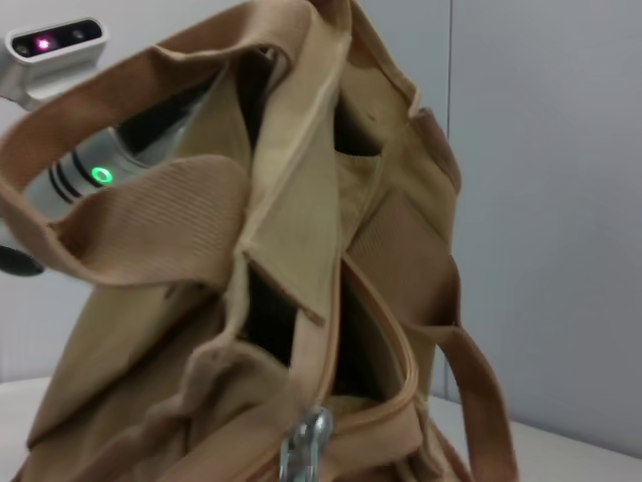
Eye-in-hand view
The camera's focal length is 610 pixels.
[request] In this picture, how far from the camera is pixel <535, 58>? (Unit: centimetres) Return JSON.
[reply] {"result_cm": 65.1}
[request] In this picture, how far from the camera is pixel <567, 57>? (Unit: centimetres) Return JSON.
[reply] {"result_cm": 62.6}
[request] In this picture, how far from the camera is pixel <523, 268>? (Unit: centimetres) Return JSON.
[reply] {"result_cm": 67.6}
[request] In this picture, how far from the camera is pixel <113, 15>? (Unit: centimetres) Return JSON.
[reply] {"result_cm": 87.6}
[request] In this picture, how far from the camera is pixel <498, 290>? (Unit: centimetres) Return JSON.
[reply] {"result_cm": 70.2}
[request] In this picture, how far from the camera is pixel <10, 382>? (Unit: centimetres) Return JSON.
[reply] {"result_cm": 83.5}
